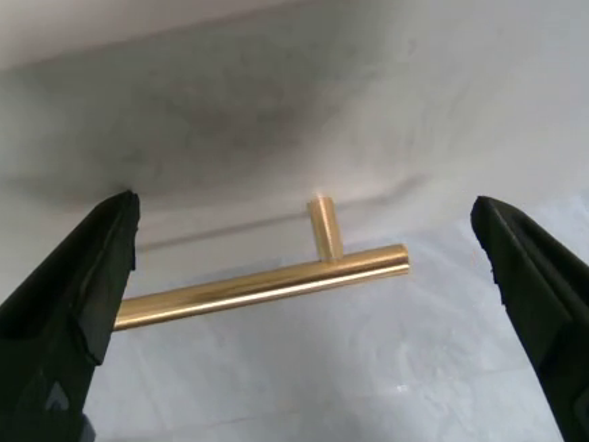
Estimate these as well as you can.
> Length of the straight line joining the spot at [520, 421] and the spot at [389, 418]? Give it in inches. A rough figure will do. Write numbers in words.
seven inches
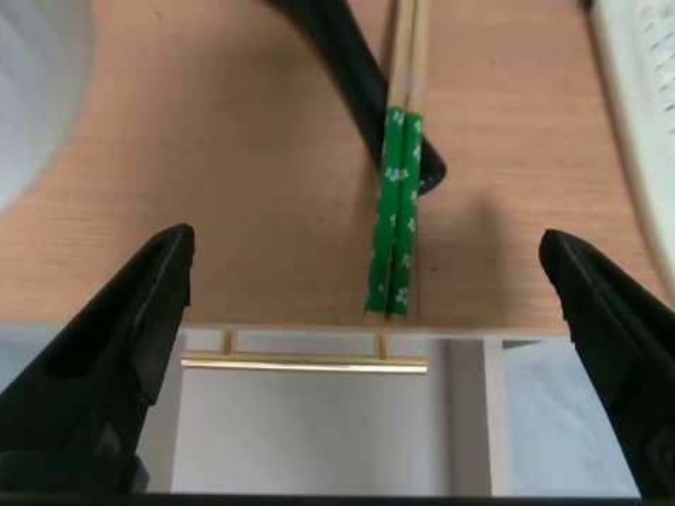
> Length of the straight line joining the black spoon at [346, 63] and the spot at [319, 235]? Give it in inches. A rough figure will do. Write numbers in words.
three inches
